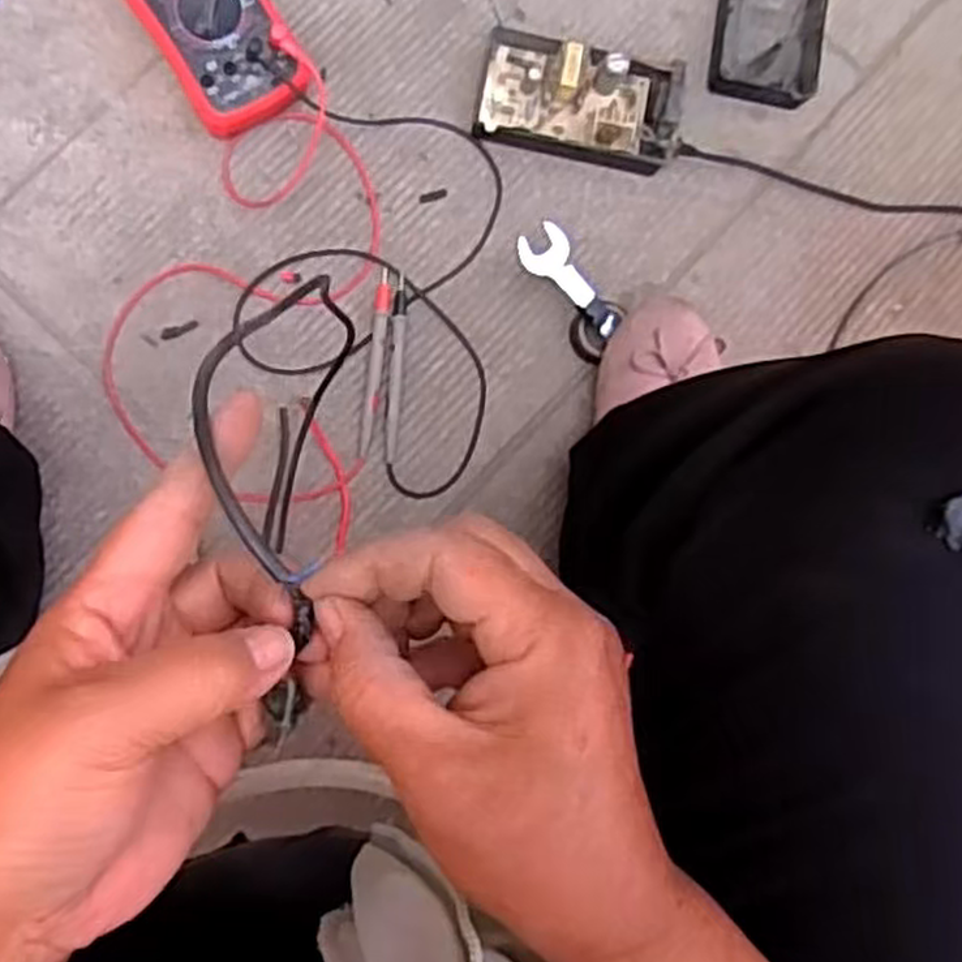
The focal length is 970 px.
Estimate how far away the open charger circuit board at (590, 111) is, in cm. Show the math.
Edge pixels: (481, 80), (679, 124)
Real span ≈ 15.4 cm
Apparent span = √((679 - 481)² + (124 - 80)²) = 203 px
Depth = focal length × real span / apparent span = 970 × 15.4 / 203 = 73.6 cm
